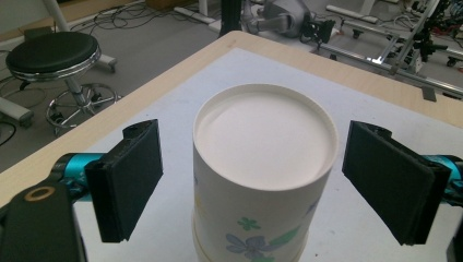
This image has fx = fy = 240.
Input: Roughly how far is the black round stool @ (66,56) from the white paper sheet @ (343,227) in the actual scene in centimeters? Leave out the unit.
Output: 103.7
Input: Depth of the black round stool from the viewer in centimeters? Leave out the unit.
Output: 87.5
